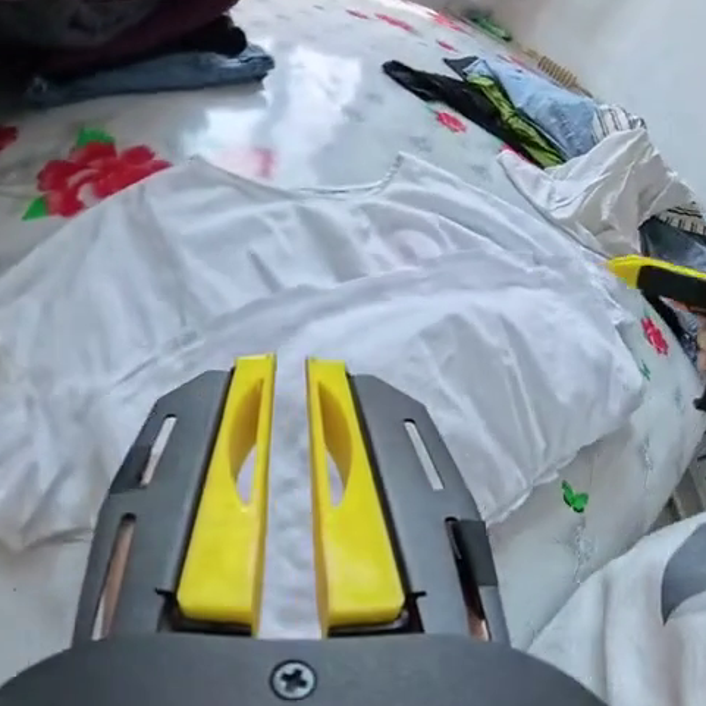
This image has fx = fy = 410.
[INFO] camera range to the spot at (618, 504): 0.43m
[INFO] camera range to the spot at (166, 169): 0.43m
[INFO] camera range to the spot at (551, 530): 0.37m
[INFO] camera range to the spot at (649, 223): 0.77m
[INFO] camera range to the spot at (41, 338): 0.28m
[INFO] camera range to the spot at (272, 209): 0.46m
